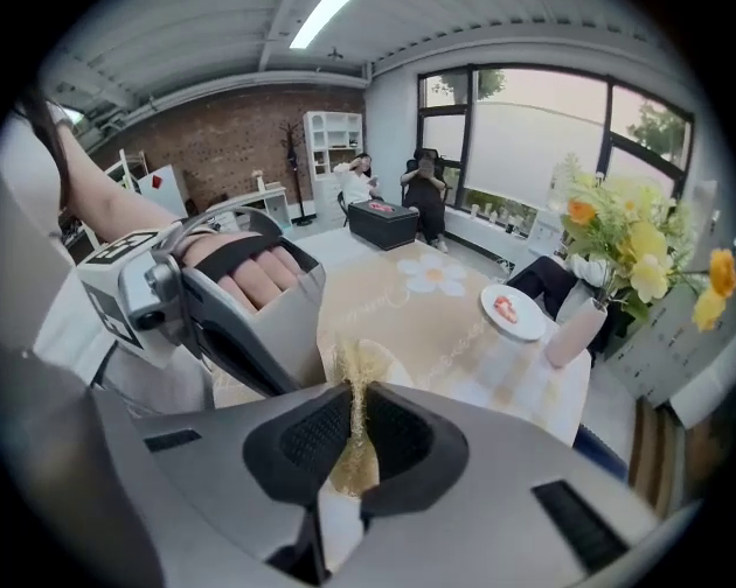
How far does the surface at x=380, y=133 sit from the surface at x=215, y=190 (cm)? About 293cm apart.
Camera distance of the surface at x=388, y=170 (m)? Somewhere near 2.80m.
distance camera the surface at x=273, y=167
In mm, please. Depth: 2308mm.
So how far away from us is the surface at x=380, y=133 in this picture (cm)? Looks like 250cm.
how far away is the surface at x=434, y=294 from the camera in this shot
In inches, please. That's 14in.
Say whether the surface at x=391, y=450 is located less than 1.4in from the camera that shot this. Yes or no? No.
